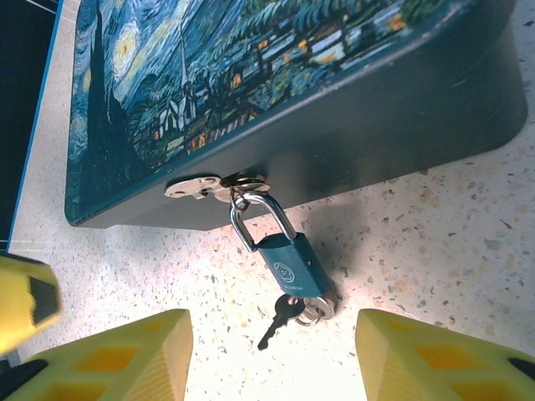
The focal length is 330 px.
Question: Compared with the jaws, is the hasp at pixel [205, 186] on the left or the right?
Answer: left

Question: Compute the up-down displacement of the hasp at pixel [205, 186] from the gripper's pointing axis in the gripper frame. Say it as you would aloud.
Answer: up by three centimetres

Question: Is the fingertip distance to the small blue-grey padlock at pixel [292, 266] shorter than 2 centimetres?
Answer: no

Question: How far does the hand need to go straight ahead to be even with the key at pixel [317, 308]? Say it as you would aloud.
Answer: three centimetres

